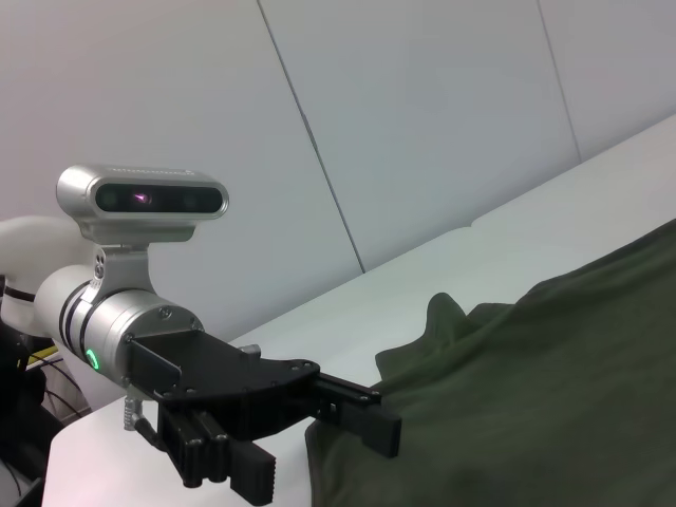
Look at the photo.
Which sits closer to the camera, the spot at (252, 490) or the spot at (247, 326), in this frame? The spot at (252, 490) is the nearer one.
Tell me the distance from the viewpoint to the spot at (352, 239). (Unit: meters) It's 0.887 m away.
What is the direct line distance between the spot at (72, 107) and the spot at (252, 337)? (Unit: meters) Close to 0.345 m.
